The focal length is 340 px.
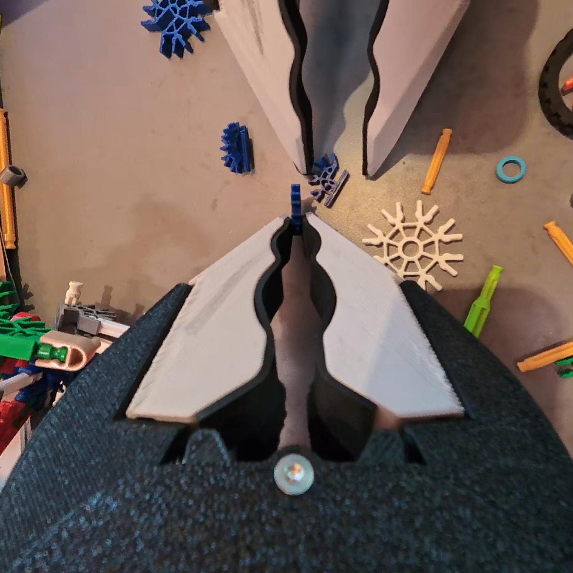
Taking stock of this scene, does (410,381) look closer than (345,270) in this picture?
Yes

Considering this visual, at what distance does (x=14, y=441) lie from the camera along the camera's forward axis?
220mm

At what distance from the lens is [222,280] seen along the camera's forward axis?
98mm

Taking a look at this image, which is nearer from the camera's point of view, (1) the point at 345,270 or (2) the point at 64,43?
(1) the point at 345,270

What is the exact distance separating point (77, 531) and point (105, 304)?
16.3cm

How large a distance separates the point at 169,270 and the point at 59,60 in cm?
14.4

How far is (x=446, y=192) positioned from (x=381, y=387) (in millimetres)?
95

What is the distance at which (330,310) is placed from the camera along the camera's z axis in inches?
3.98

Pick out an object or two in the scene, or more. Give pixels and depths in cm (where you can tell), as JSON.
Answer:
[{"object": "white snowflake connector", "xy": [413, 248], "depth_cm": 13.6}, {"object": "large blue snowflake", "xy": [177, 21], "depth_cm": 15.9}, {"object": "teal ring", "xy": [510, 168]}]

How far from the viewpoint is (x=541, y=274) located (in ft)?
0.399

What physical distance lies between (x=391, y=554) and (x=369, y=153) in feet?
0.380

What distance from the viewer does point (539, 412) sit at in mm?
64

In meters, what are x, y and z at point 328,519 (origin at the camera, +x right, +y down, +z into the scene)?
(0.006, 0.031, 0.050)

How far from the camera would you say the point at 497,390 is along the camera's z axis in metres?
0.068

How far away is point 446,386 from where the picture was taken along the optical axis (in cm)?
6.9

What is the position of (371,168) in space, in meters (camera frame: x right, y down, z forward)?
(0.035, -0.048, 0.132)

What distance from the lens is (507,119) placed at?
0.120 m
